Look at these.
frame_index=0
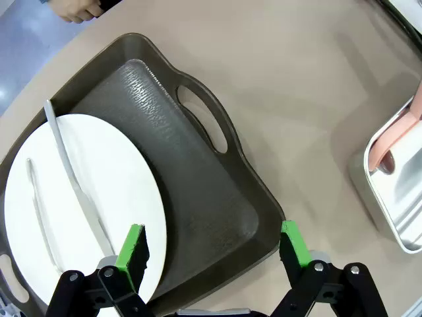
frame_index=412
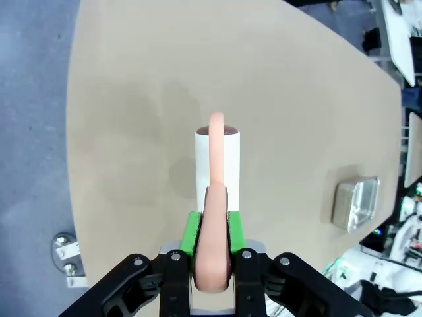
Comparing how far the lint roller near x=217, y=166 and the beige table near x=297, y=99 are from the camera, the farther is the beige table.
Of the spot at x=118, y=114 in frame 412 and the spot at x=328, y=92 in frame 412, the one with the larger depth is the spot at x=328, y=92 in frame 412.
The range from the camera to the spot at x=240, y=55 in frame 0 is 25.3 cm.
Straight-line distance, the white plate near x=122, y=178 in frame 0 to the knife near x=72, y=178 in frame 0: 6.3 cm.
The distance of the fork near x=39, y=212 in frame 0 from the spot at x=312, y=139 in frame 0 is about 34.1 cm.
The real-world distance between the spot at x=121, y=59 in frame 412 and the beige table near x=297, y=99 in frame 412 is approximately 30.1 cm.
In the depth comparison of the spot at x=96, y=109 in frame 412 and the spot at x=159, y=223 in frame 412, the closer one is the spot at x=96, y=109 in frame 412.
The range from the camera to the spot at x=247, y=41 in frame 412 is 32.9 cm.
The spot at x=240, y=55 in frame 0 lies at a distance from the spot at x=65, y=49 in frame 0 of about 26.0 cm.
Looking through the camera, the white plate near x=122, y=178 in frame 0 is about 23.3 cm away.
